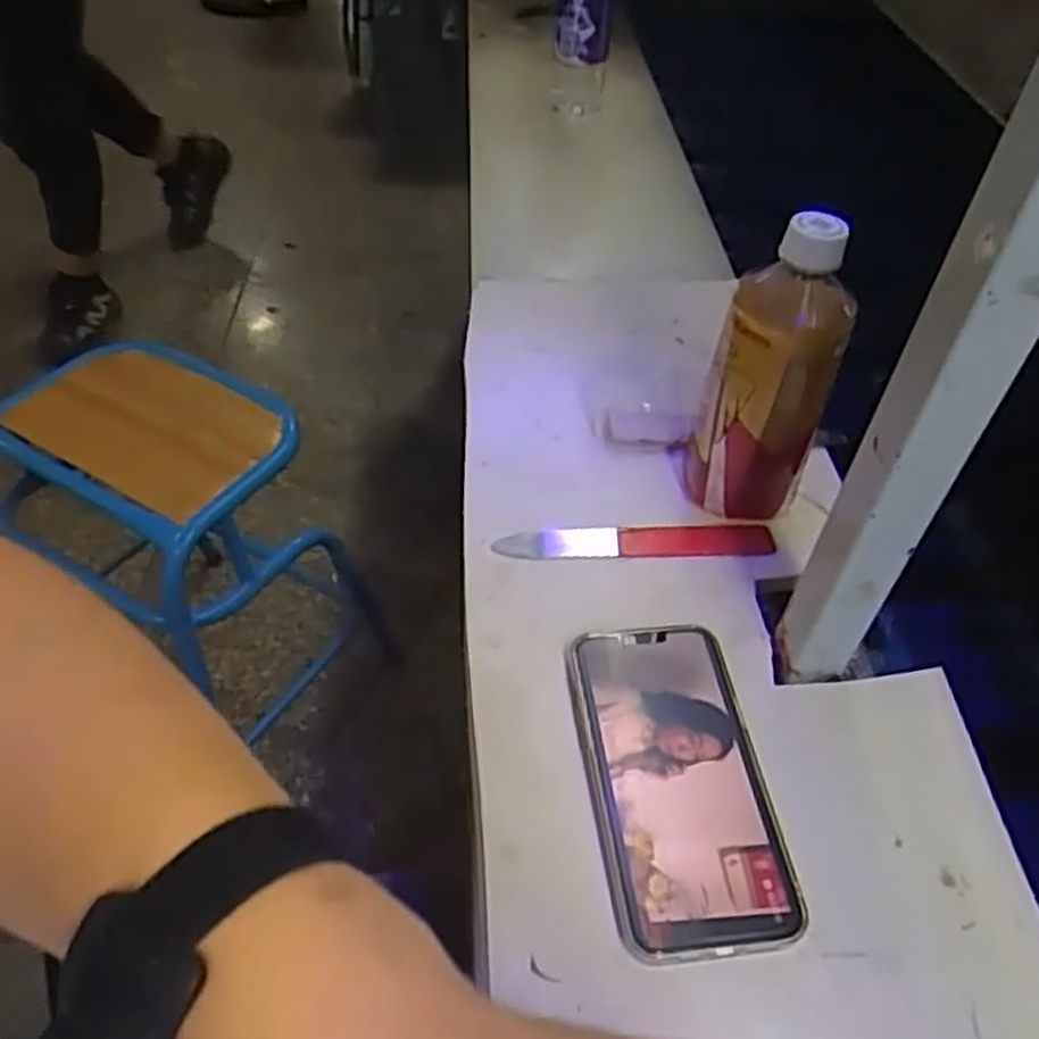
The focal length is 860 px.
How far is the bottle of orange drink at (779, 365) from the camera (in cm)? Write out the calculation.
Edges: (826, 212), (724, 518)
Physical size parallel to the image plane: about 18.4 cm
Size in the image = sqrt((826 - 724)^2 + (518 - 212)^2) = 323 px
Depth = focal length * physical size / size in the image = 860 * 18.4 / 323 = 49.0 cm
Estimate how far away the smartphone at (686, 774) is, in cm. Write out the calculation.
Edges: (655, 628), (721, 954)
Physical size parallel to the image plane: about 16.0 cm
Size in the image = sqrt((721 - 655)^2 + (954 - 628)^2) = 333 px
Depth = focal length * physical size / size in the image = 860 * 16.0 / 333 = 41.3 cm
